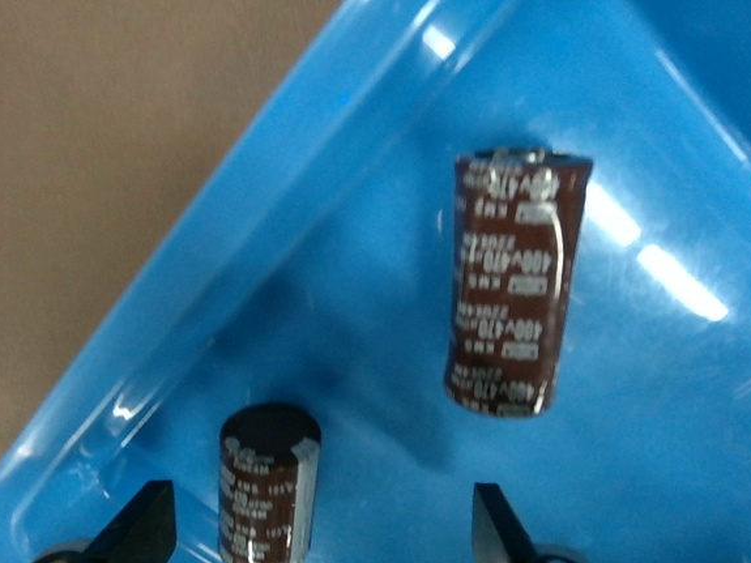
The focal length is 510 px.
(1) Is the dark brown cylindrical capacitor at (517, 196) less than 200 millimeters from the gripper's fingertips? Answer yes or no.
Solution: Yes.
